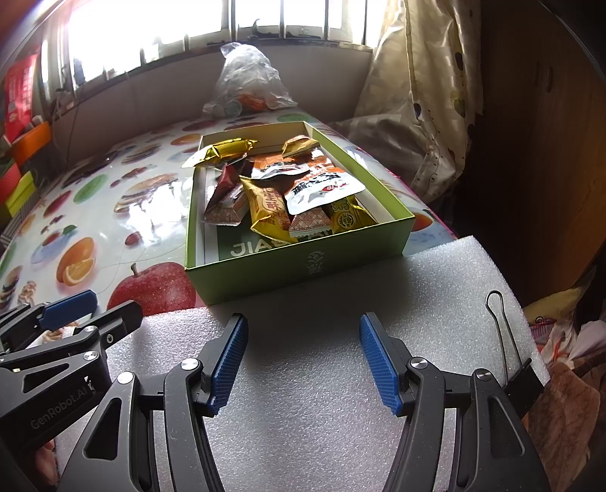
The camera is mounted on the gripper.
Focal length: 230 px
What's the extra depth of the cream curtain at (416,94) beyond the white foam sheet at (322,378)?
About 0.33 m.
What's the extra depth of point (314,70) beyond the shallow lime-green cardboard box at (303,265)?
About 0.41 m.
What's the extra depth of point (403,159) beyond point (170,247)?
About 0.36 m.
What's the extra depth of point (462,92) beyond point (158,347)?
About 0.26 m.
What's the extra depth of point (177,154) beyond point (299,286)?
About 0.18 m.
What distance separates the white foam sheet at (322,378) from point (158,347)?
My estimate is 0.10 m.
